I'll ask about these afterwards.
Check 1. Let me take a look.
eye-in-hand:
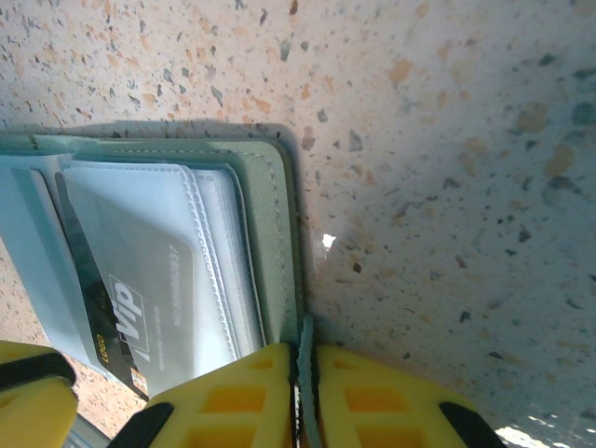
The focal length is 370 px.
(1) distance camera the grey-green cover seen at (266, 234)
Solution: The depth is 0.079 metres.
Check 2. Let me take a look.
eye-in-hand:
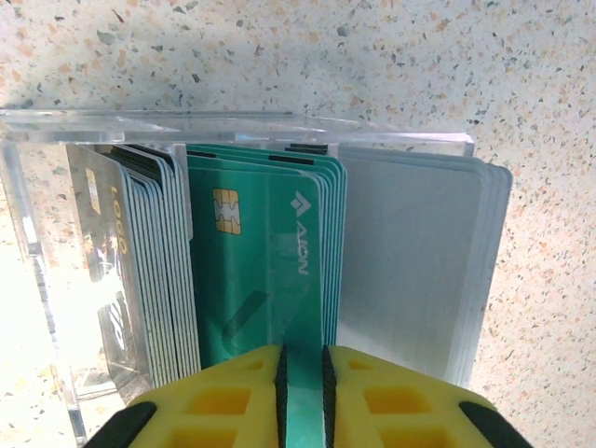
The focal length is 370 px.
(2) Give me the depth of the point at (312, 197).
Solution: Around 0.071 metres.
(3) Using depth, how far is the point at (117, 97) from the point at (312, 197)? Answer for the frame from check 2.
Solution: Around 0.081 metres, point to point.
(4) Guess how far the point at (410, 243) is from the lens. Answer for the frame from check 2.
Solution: Estimated at 0.095 metres.
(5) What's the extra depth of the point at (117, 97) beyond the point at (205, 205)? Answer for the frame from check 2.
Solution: 0.029 metres farther.
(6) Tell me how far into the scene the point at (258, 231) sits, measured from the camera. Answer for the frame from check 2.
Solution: Close to 0.079 metres.
